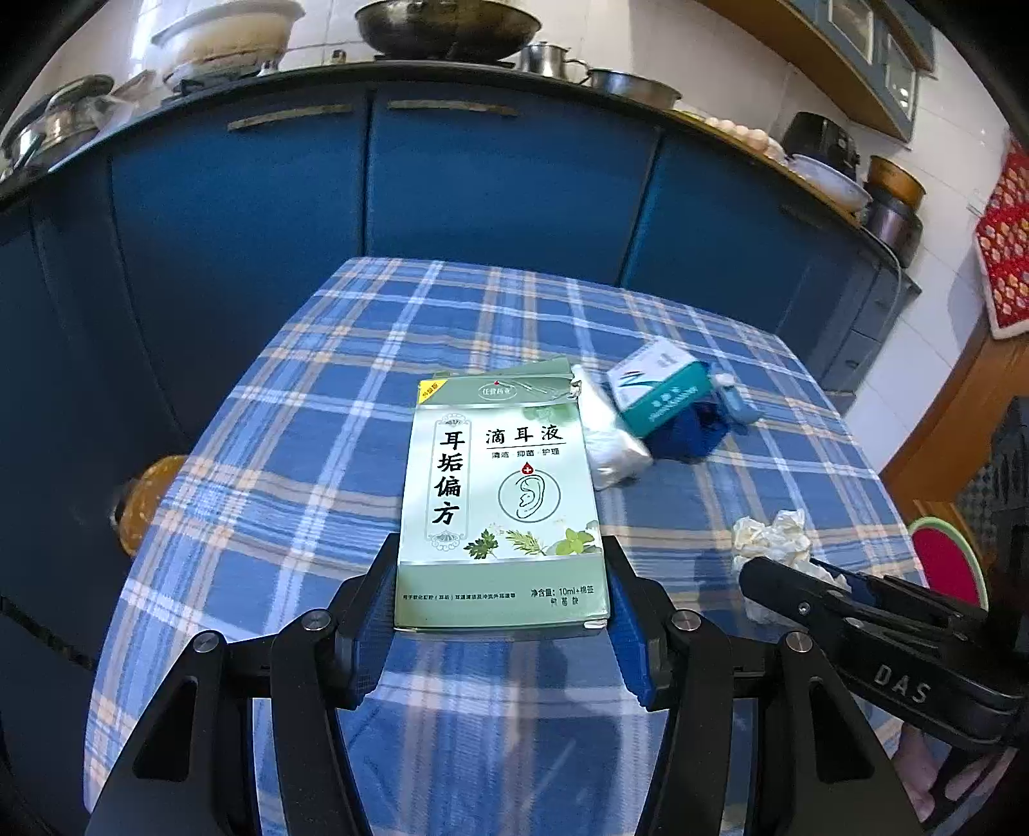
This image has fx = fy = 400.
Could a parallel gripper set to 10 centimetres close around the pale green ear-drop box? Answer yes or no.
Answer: Yes
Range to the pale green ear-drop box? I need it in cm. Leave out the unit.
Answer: 11.4
